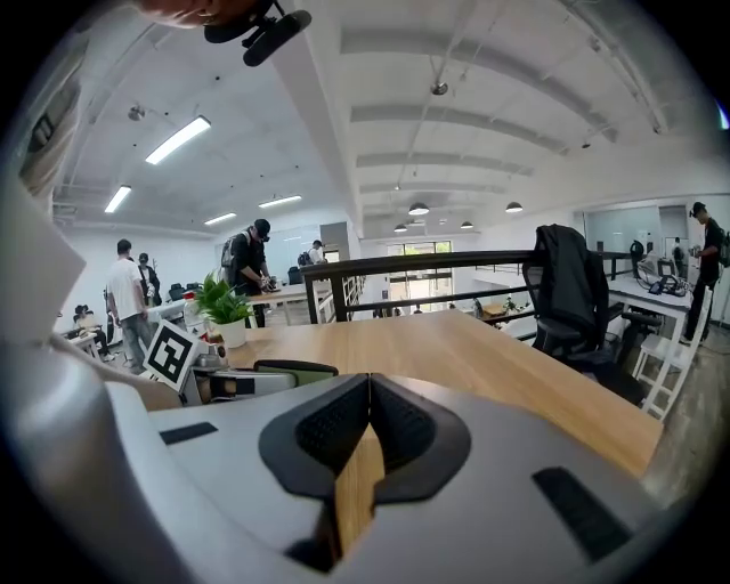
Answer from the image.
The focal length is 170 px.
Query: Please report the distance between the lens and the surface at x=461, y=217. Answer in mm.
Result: 6527 mm.
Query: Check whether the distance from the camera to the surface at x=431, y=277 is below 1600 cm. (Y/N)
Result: Y.
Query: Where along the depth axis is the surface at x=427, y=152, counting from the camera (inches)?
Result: 142.0 in.
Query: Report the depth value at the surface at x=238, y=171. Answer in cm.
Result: 332.6 cm.
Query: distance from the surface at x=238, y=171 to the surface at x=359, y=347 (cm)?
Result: 543.0 cm.
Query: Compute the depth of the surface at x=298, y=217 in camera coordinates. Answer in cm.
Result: 538.4 cm.
